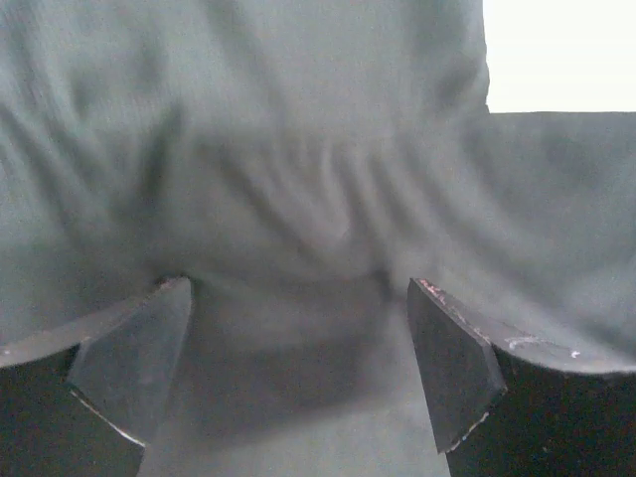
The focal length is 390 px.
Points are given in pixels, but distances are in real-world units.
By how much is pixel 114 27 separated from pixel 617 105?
221 millimetres

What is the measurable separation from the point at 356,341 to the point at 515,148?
0.114m

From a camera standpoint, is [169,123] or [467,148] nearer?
[169,123]

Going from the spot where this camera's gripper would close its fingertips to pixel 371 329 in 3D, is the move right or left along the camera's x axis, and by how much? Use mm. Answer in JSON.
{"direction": "right", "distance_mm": 33}

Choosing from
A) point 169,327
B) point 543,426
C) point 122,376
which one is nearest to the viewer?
point 543,426

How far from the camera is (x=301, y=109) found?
149 millimetres

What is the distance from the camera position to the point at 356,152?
158mm

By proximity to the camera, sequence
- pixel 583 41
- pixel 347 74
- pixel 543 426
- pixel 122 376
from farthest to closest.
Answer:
pixel 583 41 → pixel 347 74 → pixel 122 376 → pixel 543 426

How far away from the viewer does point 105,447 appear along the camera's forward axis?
90 mm

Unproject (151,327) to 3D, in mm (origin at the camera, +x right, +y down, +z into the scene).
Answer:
(-47, 25, 115)

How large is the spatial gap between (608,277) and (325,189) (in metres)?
0.168

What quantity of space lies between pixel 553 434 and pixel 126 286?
0.455 feet

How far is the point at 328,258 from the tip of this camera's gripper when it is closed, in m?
0.022

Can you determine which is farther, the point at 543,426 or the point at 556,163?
the point at 556,163

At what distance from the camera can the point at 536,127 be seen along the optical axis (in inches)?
6.97

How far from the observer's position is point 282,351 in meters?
0.169

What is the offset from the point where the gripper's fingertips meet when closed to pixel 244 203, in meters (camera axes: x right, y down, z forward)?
(-0.020, -0.032, 0.002)

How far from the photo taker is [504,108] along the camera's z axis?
0.171m

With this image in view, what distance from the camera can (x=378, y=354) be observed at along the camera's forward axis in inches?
7.15

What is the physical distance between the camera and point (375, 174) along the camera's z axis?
162mm

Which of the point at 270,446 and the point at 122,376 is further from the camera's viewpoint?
the point at 270,446

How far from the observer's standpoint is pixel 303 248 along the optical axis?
0.161 metres

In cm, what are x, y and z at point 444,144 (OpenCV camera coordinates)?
(5.8, -4.2, 16.7)

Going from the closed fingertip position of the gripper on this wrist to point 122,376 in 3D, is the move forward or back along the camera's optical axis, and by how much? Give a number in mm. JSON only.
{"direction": "back", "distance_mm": 52}

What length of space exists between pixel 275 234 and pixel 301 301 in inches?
1.24

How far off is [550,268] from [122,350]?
0.196m

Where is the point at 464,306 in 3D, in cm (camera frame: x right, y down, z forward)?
(4.3, 1.8, 10.9)
